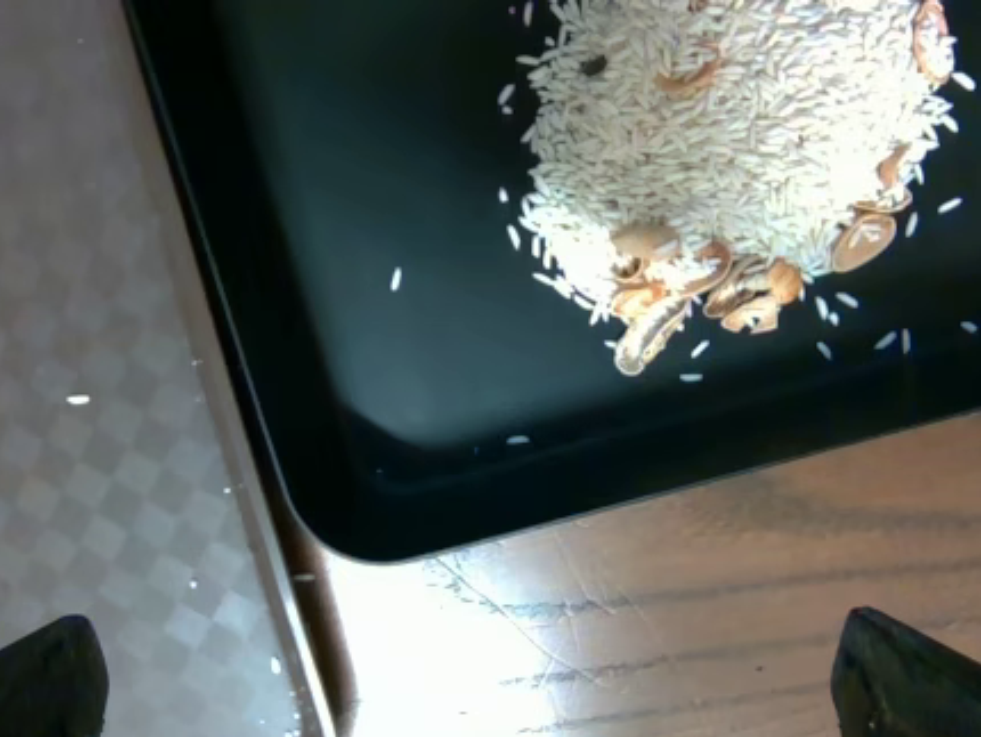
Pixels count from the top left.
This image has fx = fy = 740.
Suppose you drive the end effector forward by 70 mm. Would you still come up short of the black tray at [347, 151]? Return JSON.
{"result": true}
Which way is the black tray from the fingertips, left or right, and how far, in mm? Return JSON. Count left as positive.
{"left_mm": 32}
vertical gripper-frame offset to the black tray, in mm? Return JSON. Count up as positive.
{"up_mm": 49}
